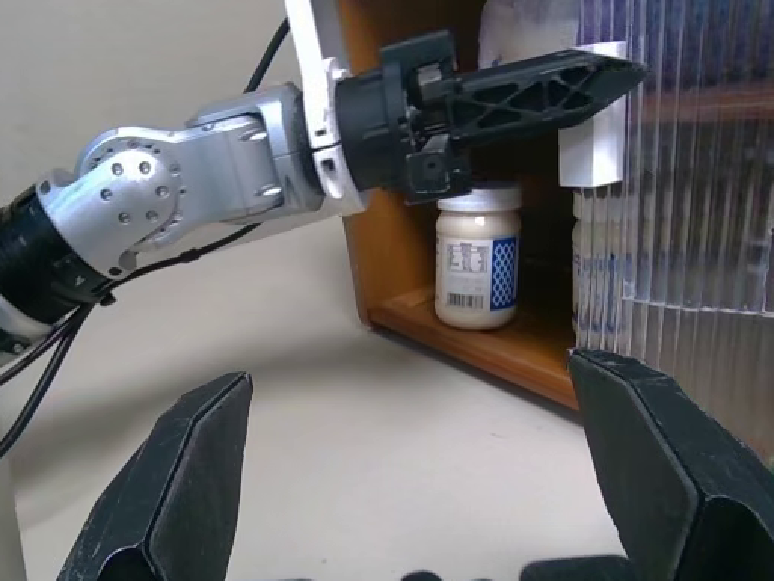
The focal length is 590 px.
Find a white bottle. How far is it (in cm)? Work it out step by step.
Position in the image: (477, 257)
Opposite edges: (474, 330), (479, 189)
Size in the image = sqrt((479 - 474)^2 + (330 - 189)^2) = 141 px
Real size ≈ 8.7 cm
Distance from the camera = focal length * real size / size in the image = 590 * 8.7 / 141 = 36.4 cm
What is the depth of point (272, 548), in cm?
24.9
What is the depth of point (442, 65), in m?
0.24
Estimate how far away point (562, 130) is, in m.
0.26
